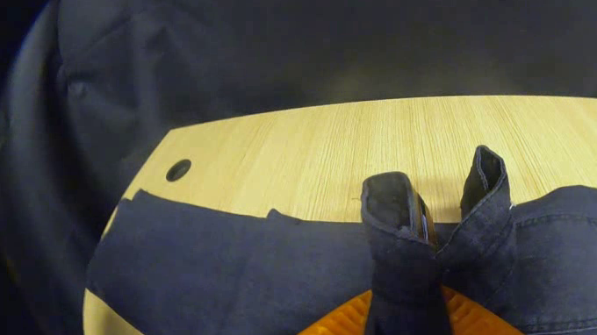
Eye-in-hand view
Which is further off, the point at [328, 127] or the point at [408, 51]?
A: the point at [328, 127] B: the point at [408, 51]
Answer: A: the point at [328, 127]
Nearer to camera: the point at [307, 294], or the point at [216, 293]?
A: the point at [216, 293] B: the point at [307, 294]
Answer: B: the point at [307, 294]
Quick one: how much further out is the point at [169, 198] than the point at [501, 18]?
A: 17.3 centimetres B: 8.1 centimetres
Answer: A: 17.3 centimetres
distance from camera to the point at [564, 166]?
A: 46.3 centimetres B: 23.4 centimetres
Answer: B: 23.4 centimetres
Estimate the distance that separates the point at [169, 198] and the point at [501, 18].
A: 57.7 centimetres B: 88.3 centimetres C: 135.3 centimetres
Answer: A: 57.7 centimetres
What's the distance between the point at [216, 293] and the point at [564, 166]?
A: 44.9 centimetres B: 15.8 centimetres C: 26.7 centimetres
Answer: A: 44.9 centimetres
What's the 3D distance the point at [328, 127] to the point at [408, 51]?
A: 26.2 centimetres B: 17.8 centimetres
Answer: B: 17.8 centimetres
